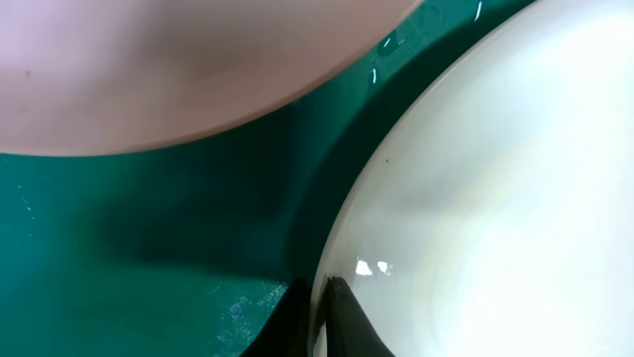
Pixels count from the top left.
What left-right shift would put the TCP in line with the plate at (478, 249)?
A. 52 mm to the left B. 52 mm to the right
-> B
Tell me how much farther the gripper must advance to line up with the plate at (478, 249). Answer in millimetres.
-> 11 mm
